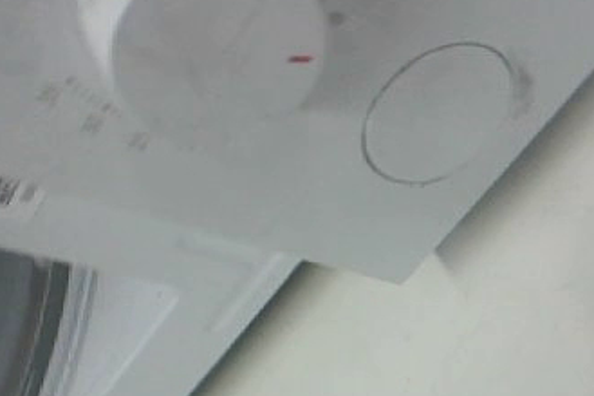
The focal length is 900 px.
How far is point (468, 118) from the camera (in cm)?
19.2
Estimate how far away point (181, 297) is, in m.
0.21
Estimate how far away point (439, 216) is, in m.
0.21
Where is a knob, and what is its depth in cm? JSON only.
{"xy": [203, 22], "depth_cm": 13.9}
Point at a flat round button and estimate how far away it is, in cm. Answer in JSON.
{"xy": [445, 111], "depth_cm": 18.8}
